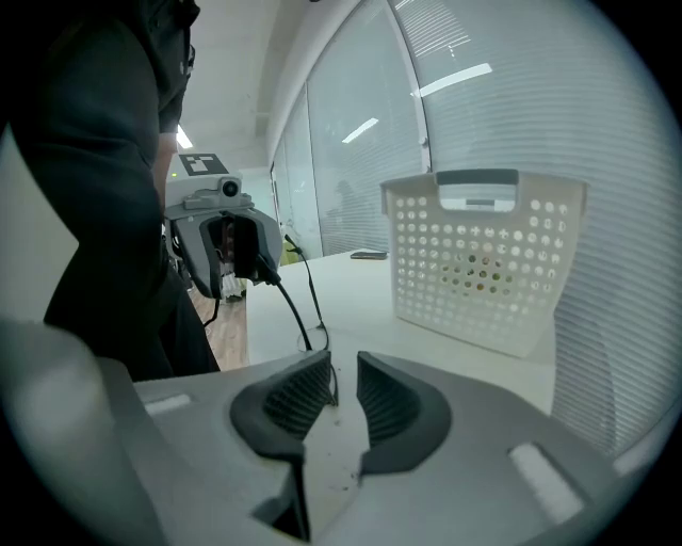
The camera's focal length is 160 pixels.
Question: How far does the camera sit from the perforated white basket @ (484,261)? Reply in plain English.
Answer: The perforated white basket @ (484,261) sits 143 mm from the camera.

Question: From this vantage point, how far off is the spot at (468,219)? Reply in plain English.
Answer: The camera sees the spot at (468,219) at a depth of 142 mm.

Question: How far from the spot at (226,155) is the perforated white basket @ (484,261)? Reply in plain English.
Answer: The distance of the perforated white basket @ (484,261) from the spot at (226,155) is about 4463 mm.

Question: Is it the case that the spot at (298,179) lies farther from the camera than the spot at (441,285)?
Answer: Yep

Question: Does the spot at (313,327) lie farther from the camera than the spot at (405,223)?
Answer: Yep

